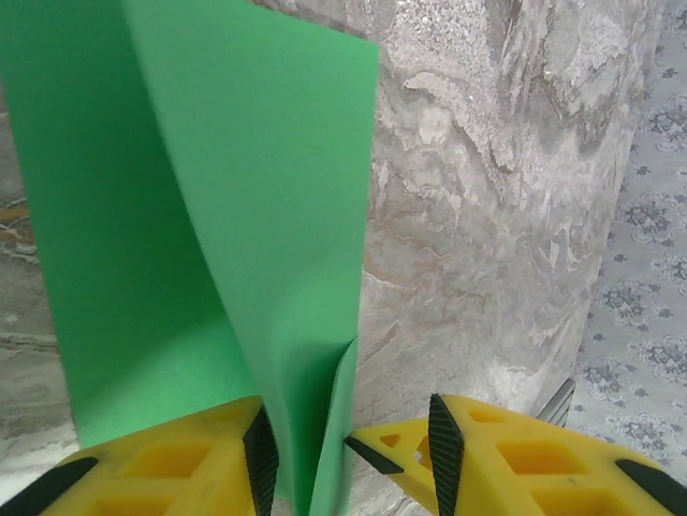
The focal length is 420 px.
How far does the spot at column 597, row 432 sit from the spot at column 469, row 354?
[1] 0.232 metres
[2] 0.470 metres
2

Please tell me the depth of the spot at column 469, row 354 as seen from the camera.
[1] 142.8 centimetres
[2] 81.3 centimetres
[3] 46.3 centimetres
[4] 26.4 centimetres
4

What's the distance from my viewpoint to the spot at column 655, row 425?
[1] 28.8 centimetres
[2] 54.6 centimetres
2

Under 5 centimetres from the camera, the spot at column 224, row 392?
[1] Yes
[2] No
2

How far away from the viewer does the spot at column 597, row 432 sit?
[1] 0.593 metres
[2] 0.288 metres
1

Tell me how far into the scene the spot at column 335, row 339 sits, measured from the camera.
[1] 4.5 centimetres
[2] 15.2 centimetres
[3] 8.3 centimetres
2

